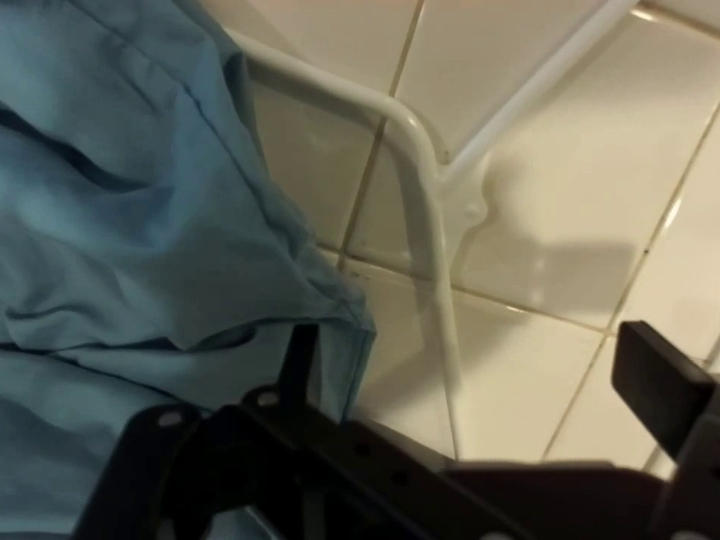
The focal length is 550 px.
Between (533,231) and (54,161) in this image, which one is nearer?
(54,161)

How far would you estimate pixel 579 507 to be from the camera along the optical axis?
8.6cm

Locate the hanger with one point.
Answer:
[440,179]

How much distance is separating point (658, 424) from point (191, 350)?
5.29 inches

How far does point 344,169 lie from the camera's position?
196 mm

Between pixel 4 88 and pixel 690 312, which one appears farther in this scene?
pixel 690 312

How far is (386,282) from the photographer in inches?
8.32

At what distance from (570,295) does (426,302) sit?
5.7 cm

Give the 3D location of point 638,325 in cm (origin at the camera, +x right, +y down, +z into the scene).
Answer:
(7.6, 1.5, 15.0)

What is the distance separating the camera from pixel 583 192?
0.663ft

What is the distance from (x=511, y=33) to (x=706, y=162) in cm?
8.7

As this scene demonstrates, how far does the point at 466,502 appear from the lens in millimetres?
76

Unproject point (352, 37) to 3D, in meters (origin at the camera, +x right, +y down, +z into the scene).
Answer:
(-0.002, -0.076, 0.182)

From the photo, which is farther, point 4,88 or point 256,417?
point 4,88

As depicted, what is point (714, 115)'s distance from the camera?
0.194 m

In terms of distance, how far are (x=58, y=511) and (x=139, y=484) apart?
10.2cm

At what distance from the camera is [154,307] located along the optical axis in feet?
0.486

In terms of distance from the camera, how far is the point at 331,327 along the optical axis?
186 mm
